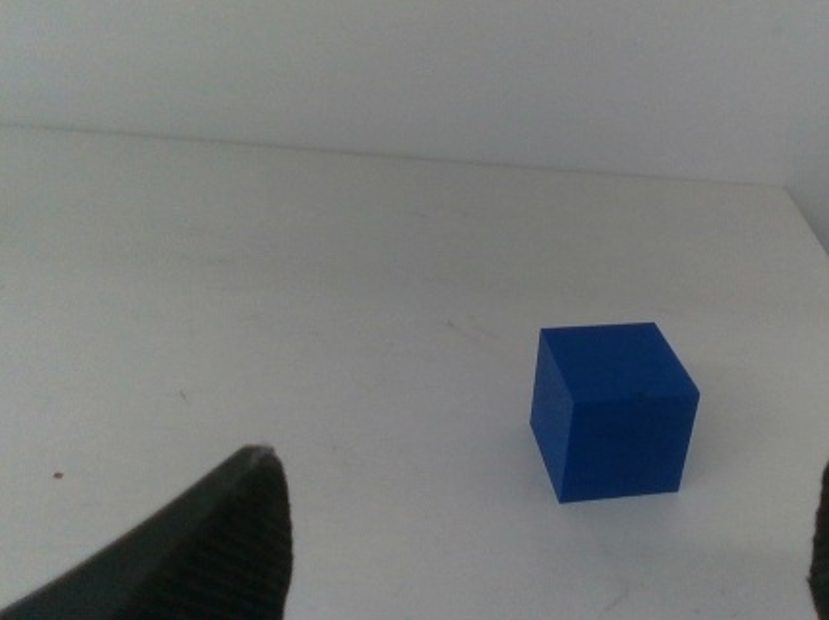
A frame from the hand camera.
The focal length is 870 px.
Should the TCP slide left or right to align with the blue cube seen at (613, 410)? right
From the tips of the fingers, how far forward along the approach axis is the blue cube seen at (613, 410), in m? 0.19
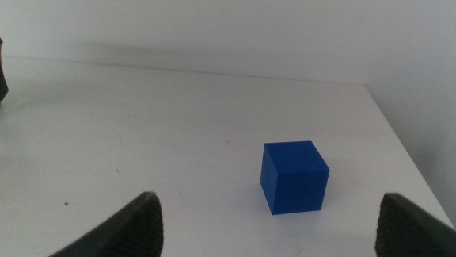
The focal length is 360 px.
Should the TCP slide left or right to align with the blue cube seen at (294, 177)? right
From the tips of the fingers, how far forward along the approach axis is the blue cube seen at (294, 177), in m? 0.19
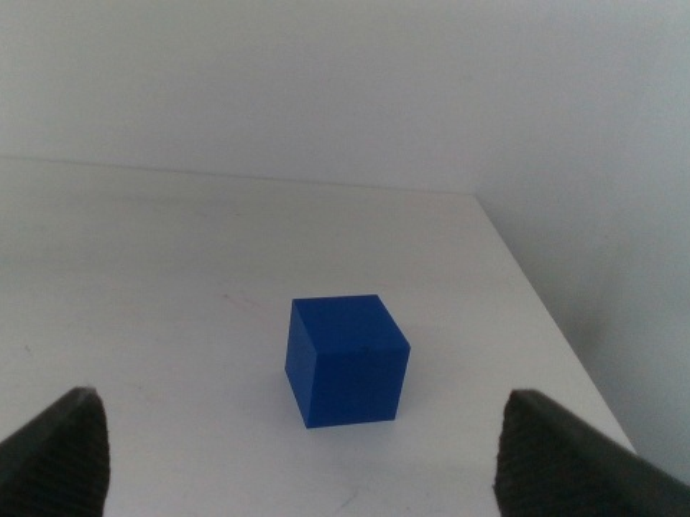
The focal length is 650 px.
Should the TCP slide left or right to align with the blue cube seen at (345, 358)? right
From the tips of the fingers, how far forward along the approach axis is the blue cube seen at (345, 358), in m? 0.19
